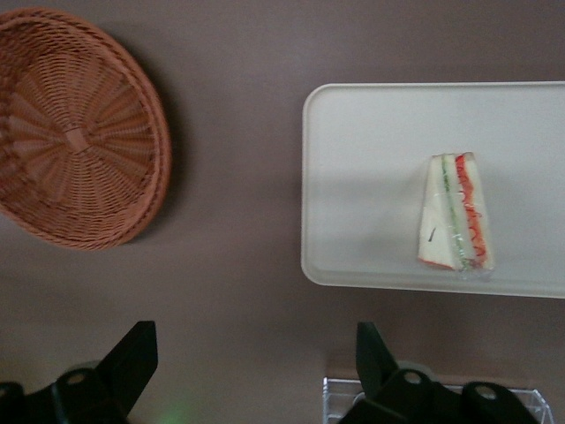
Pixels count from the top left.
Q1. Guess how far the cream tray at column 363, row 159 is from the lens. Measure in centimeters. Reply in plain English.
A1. From the viewpoint of this photo, the cream tray at column 363, row 159 is 43.2 centimetres away.

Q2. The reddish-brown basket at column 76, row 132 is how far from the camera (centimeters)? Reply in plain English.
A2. The camera sees the reddish-brown basket at column 76, row 132 at a depth of 45.7 centimetres.

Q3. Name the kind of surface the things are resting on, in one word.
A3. Table

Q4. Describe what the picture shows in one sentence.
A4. A wrapped sandwich sits on a white tray to the right of an empty round wicker basket, with black gripper fingers and part of a clear plastic object at the bottom edge.

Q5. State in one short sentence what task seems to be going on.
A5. The gripper may be about to move the wrapped sandwich between the tray and the basket.

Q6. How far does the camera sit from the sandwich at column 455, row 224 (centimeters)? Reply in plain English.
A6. The sandwich at column 455, row 224 is at a depth of 38.9 centimetres.

